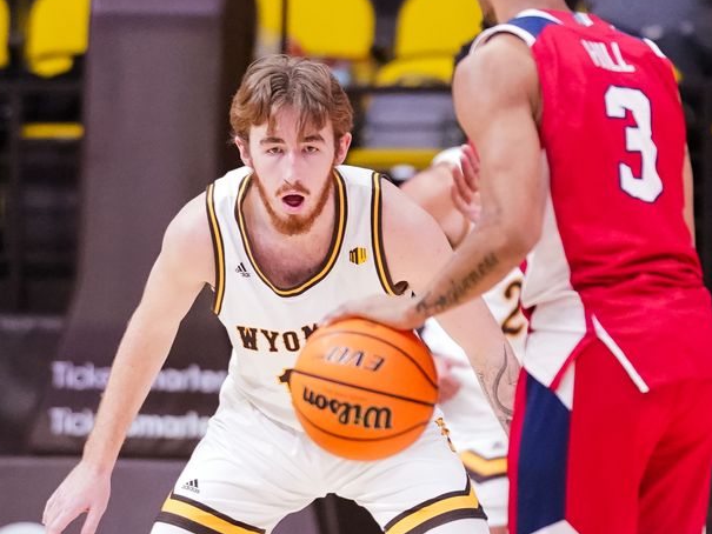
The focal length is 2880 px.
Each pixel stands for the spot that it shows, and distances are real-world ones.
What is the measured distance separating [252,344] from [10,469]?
316 cm

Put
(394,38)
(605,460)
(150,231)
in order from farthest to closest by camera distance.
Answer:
1. (394,38)
2. (150,231)
3. (605,460)

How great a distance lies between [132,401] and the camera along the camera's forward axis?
7.89 metres

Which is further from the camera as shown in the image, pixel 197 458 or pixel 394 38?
pixel 394 38

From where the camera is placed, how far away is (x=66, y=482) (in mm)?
7854

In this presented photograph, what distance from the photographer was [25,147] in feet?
45.7

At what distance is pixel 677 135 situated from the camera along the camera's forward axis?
640 centimetres

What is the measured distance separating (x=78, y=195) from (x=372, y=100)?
1.73 meters

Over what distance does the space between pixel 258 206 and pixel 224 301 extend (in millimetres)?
279

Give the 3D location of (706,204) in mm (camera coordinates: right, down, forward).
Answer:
(1526, -274, 12567)

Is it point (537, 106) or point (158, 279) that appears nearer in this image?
point (537, 106)

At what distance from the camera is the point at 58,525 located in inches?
303

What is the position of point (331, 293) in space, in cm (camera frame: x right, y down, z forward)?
(-7, 7, 785)

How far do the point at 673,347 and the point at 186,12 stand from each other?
509cm

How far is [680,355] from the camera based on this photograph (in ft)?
20.1

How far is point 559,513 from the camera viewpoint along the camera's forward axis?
20.1 ft

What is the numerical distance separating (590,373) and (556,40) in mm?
719

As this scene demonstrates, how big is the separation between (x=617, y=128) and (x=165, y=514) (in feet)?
6.72

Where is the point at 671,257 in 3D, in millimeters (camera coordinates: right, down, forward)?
(688, -22, 6298)

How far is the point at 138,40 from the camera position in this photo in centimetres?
1094

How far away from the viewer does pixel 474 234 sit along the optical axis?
238 inches

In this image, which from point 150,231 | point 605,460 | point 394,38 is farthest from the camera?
point 394,38

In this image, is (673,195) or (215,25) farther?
(215,25)
